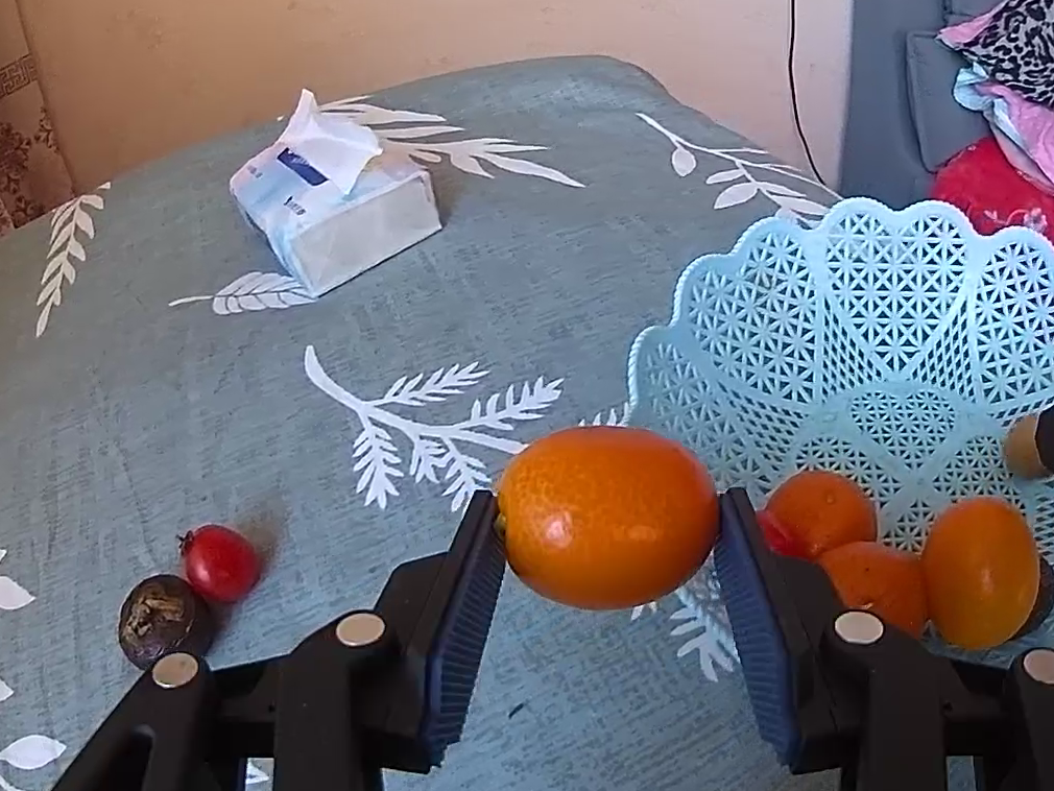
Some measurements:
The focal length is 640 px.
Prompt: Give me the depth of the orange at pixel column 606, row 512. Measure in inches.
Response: Around 4.1 inches

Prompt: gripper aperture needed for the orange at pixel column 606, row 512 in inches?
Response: Around 1.5 inches

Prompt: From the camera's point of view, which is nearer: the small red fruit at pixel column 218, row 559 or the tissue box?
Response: The small red fruit

